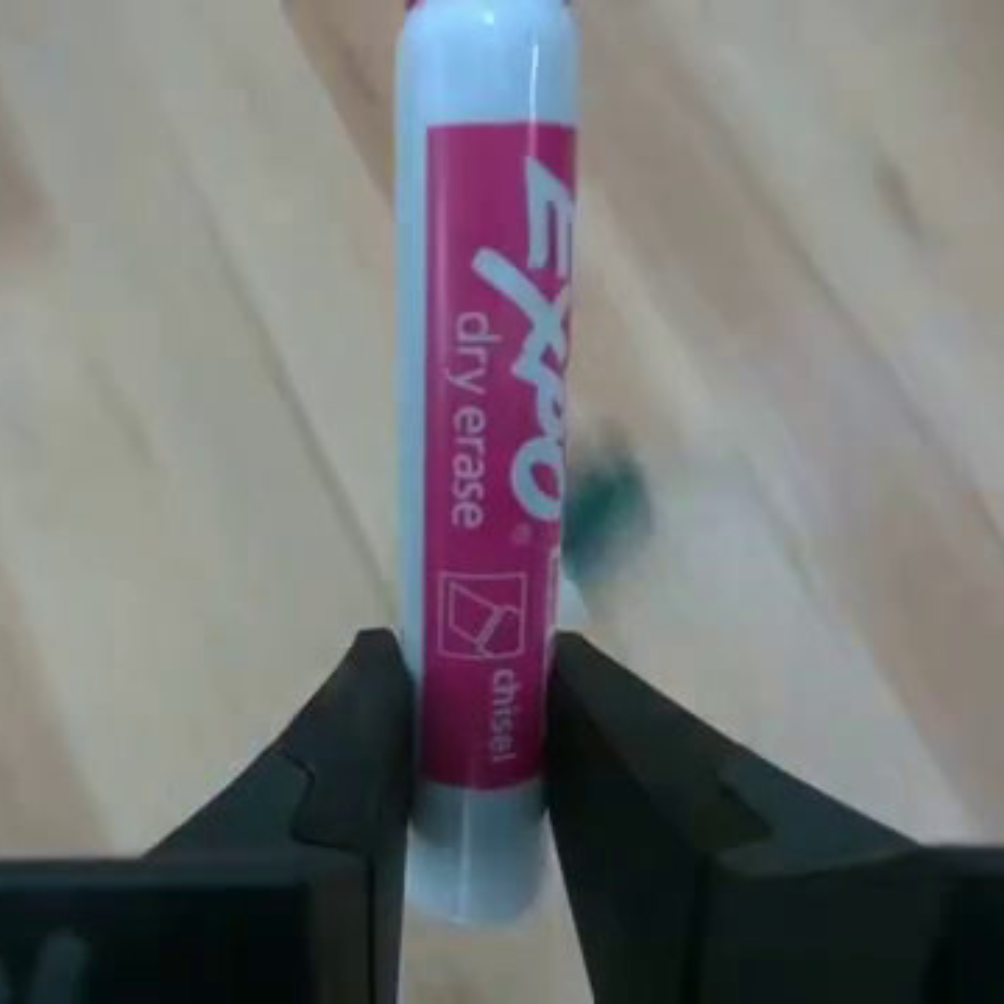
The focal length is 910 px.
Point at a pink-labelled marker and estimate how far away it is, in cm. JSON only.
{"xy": [483, 478], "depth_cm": 8.3}
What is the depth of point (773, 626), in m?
0.19
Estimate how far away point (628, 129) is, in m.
0.22
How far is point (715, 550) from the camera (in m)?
0.20
